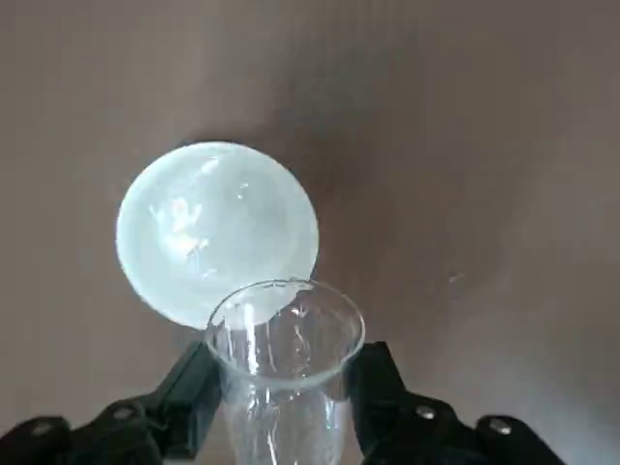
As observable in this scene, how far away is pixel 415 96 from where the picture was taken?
262 millimetres

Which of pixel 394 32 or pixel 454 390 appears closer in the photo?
pixel 394 32

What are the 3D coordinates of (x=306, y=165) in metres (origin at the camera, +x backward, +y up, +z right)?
(-0.263, 0.050, -0.004)

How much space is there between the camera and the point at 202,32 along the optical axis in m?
0.231

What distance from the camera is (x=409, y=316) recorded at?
1.022 ft

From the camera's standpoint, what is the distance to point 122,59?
228mm

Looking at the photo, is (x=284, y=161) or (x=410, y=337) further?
(x=410, y=337)

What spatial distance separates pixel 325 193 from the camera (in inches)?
10.67

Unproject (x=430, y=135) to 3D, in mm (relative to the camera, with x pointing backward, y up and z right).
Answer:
(-271, 74, 85)

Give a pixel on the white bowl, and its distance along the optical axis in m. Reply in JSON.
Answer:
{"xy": [214, 233], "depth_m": 0.246}

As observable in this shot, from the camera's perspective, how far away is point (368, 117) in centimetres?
26.1

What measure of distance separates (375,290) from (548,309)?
16.7 cm

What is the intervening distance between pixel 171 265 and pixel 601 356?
39.9cm

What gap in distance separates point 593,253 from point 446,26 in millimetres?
232

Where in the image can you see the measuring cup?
[285,333]

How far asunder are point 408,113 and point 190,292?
0.192m

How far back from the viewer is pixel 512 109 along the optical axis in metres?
0.276

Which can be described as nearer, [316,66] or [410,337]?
[316,66]

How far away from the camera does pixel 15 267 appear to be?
0.252 metres
